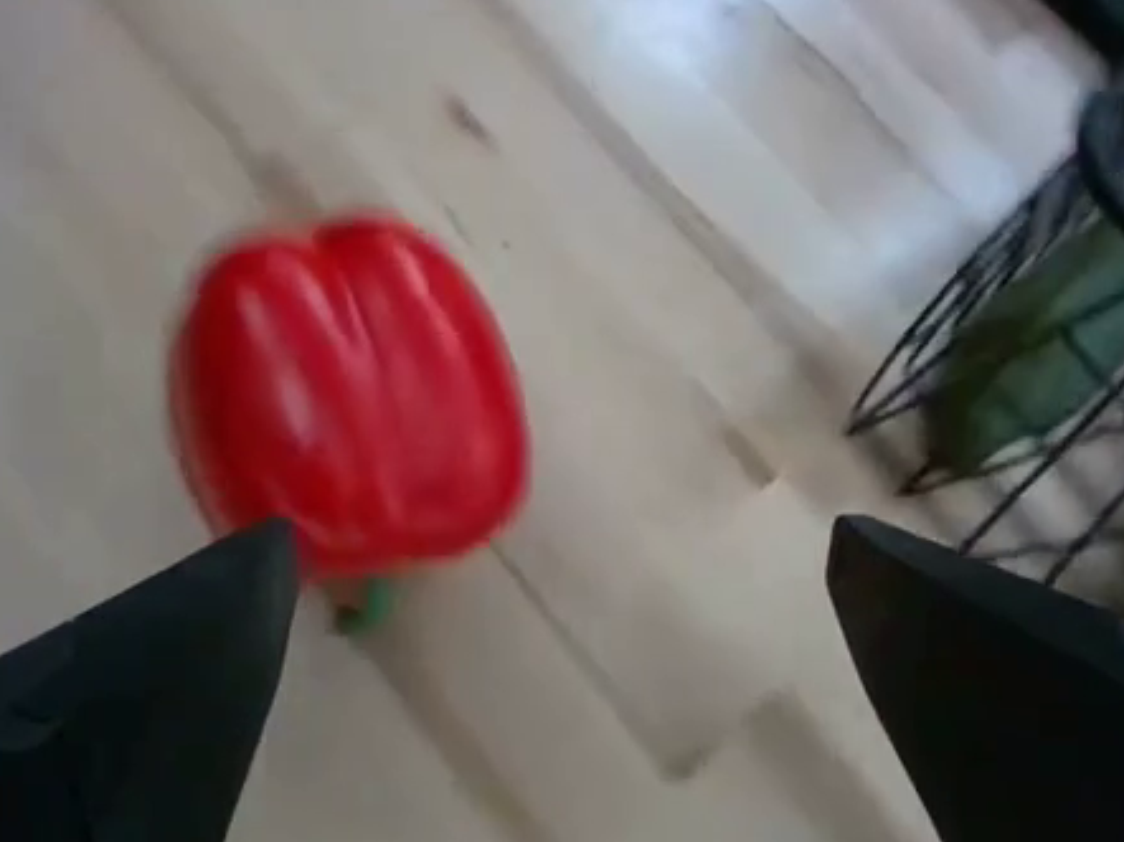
The estimated width of the red bell pepper at (348, 422) is 7.1 cm.
